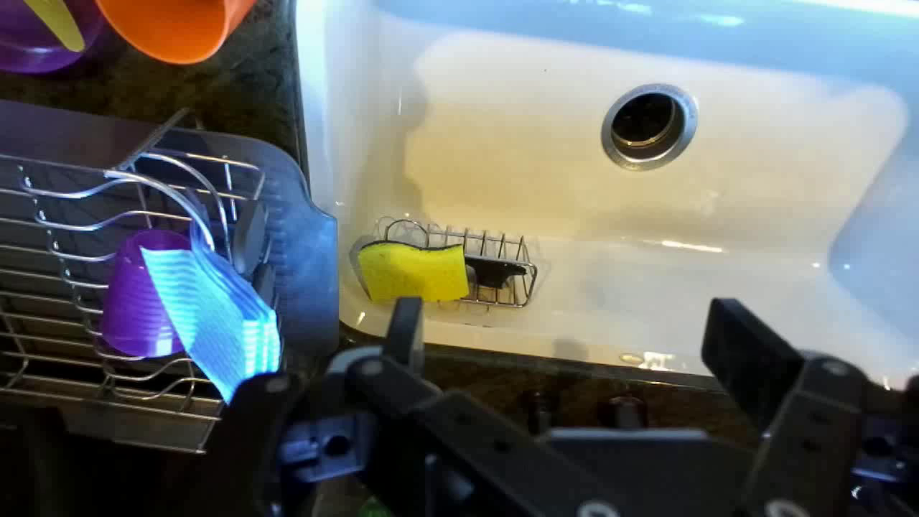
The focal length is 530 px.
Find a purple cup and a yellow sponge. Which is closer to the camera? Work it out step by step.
Purple cup: pixel (138, 332), depth ≈ 41.5 cm
Yellow sponge: pixel (406, 270), depth ≈ 58.5 cm
Depths: 41.5 < 58.5
Answer: purple cup
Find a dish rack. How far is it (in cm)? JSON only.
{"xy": [84, 153], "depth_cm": 33.6}
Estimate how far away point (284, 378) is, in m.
0.109
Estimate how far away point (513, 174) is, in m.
0.697
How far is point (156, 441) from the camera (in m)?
0.525
